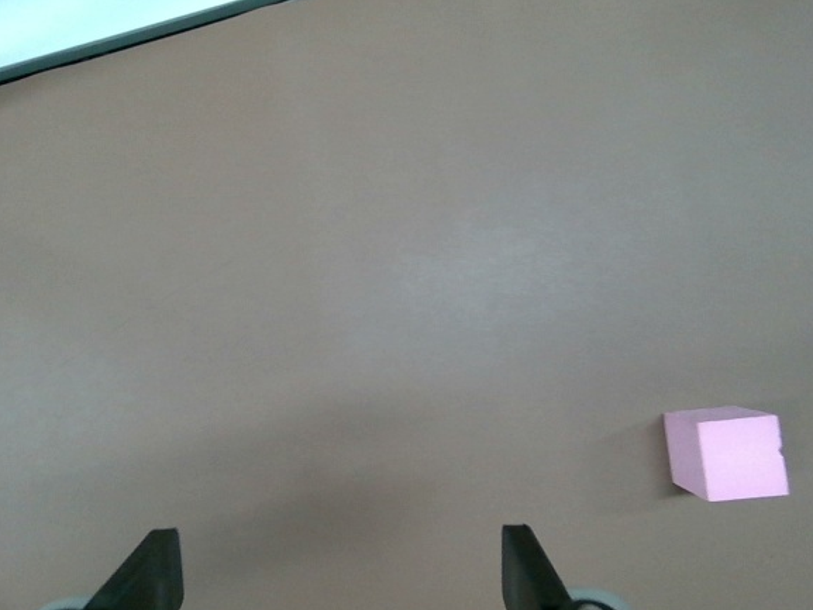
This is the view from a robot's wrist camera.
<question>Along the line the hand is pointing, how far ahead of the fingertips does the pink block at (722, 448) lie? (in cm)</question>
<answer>24.2 centimeters in the pointing direction.</answer>
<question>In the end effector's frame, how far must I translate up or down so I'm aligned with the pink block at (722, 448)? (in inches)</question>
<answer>The gripper should go 2.2 inches down.</answer>
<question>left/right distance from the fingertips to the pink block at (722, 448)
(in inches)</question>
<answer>Looks like 10.8 inches to the right.</answer>
